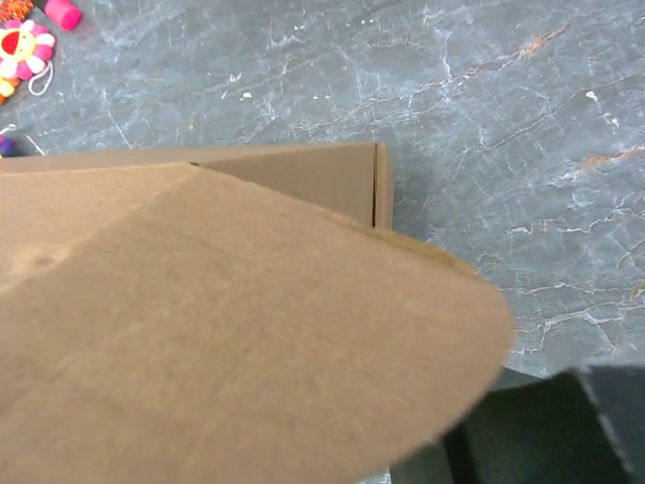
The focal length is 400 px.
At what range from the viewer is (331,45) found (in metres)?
0.336

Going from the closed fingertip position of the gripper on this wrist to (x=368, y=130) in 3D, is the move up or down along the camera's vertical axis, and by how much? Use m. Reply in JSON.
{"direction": "up", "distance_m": 0.109}

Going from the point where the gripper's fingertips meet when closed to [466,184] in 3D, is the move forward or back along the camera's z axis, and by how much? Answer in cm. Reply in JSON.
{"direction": "forward", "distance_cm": 13.3}

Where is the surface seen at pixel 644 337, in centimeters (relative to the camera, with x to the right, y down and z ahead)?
(19.5, 5.7, 23.5)

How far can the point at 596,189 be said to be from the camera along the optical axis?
25.9 centimetres

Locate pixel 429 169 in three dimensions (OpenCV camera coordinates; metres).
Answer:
(0.081, -0.054, 0.291)

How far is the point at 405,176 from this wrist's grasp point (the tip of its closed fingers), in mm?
174

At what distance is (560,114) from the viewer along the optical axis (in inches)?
10.81

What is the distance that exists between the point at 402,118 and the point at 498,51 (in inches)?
3.41

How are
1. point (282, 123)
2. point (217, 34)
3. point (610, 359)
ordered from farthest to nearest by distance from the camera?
point (217, 34), point (282, 123), point (610, 359)

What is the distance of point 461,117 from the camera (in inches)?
11.53

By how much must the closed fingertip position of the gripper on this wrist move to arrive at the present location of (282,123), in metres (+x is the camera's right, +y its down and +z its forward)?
(-0.030, -0.121, 0.183)

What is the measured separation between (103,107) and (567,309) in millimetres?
439

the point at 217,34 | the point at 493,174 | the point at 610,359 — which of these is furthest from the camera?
the point at 217,34

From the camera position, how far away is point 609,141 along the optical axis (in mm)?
263

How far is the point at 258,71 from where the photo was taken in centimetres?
35.0

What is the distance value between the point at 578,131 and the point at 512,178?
0.180 ft

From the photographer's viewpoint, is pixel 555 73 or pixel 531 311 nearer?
pixel 531 311

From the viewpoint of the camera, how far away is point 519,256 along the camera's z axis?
0.263 m

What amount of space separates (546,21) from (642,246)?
0.177m

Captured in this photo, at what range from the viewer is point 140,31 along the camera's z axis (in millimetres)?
399

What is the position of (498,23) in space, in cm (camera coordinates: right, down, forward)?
(13.7, -16.9, 30.1)

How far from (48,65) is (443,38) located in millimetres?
410

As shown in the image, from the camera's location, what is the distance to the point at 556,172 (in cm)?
26.7

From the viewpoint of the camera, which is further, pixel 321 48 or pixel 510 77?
pixel 321 48

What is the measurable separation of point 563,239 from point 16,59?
54.4cm
